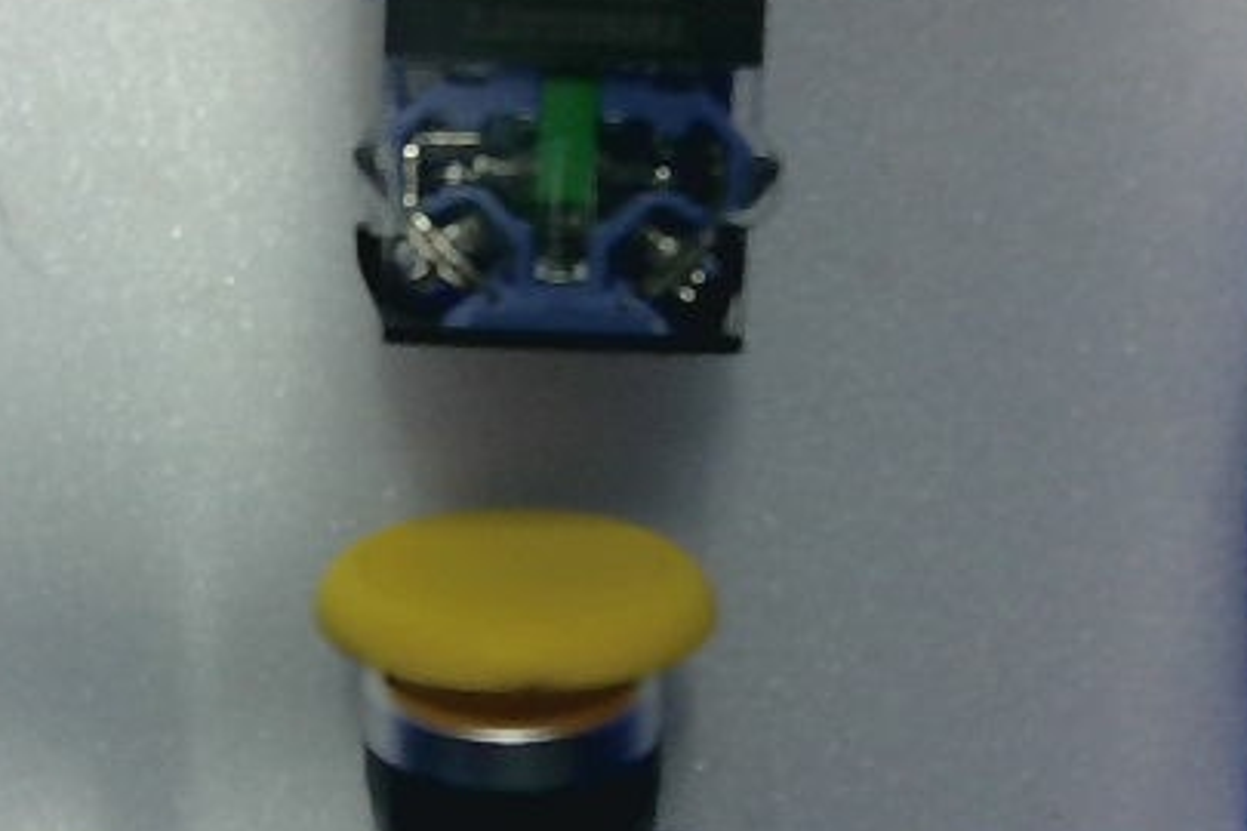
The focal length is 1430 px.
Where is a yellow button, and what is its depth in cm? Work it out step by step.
Location: (472, 601)
Endpoints: (318, 601), (712, 601)
Apparent span = 712 - 318 = 394 px
Real span ≈ 3.9 cm
Depth = focal length * real span / apparent span = 1430 * 3.9 / 394 = 14.2 cm
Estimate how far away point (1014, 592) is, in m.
0.160
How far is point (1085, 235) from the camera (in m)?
0.154
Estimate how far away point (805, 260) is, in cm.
15.5
